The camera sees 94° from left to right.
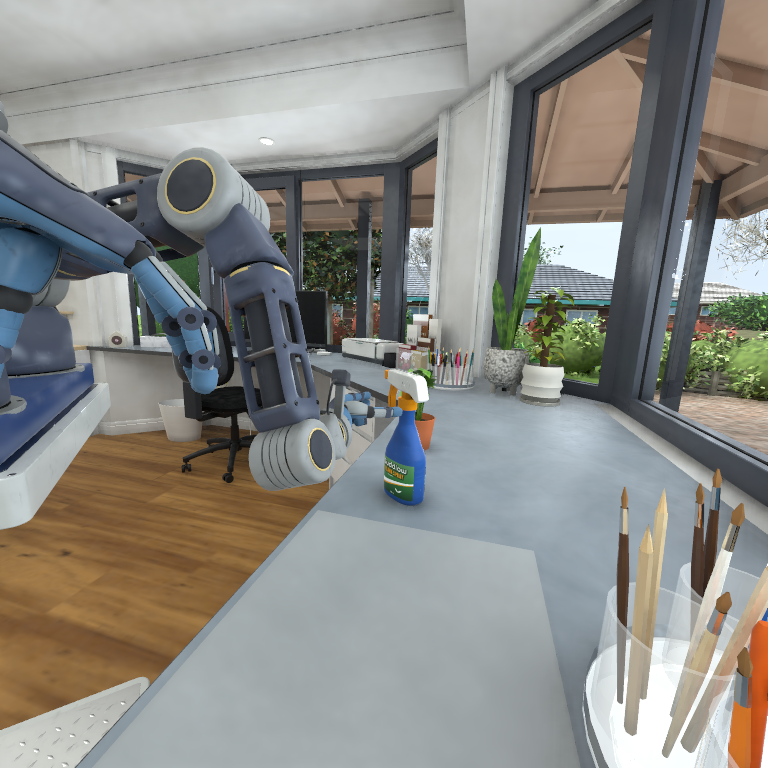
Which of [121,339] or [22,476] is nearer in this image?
[22,476]

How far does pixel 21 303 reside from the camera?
7.05 inches

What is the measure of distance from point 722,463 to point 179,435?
10.553 ft

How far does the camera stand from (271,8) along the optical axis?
176.8 cm

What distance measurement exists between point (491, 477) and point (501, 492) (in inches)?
2.50

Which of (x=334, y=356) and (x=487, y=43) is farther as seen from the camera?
(x=334, y=356)

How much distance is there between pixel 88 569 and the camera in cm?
146.8

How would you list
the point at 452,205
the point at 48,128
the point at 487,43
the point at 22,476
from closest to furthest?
the point at 22,476 → the point at 487,43 → the point at 452,205 → the point at 48,128

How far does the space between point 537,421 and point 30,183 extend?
121.1cm

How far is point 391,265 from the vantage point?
9.101ft

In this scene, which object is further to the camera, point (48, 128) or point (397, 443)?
point (48, 128)

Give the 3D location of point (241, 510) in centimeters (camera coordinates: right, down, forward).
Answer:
(-77.8, 69.1, 194.4)

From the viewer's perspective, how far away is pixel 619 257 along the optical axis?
1.373m

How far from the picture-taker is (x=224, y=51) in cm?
207.2

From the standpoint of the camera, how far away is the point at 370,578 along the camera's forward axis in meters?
0.434

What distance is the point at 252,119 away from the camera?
2.246 meters

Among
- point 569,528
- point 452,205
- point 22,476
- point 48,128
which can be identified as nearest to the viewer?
point 22,476

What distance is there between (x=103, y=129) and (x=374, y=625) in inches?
139.06

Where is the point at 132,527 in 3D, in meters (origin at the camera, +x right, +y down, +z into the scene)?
(-1.243, 0.709, 1.759)

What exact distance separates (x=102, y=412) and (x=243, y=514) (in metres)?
1.480

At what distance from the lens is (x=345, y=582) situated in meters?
0.426

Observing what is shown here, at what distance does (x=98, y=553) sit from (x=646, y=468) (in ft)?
6.805

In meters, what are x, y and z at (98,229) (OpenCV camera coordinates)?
(-0.130, -0.070, 0.162)
